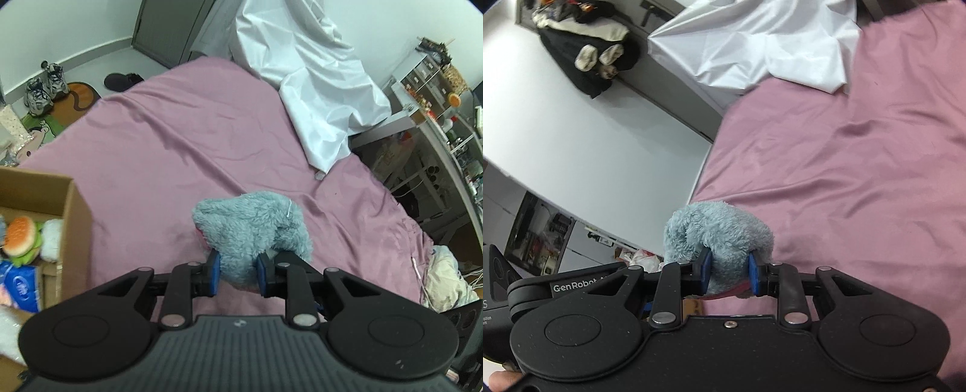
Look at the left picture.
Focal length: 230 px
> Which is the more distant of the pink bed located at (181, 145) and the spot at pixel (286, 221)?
pink bed located at (181, 145)
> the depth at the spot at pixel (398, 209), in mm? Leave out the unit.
507
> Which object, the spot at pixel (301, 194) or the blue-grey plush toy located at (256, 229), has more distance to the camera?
spot at pixel (301, 194)
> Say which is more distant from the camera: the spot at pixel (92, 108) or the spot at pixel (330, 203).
spot at pixel (330, 203)
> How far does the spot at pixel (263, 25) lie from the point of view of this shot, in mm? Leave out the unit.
449
